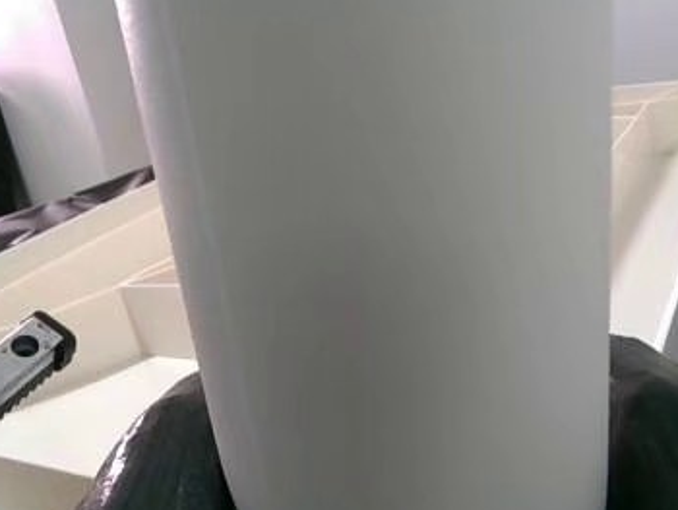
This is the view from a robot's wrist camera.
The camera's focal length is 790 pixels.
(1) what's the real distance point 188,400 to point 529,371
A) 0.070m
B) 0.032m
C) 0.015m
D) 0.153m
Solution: B
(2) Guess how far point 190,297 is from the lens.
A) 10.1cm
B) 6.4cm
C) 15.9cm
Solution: B
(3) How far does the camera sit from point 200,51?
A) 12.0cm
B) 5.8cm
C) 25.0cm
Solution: B
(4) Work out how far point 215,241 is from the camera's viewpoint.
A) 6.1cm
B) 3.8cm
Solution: A
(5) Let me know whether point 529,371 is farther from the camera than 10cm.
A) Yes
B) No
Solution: B
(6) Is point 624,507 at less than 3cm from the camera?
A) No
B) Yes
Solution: A
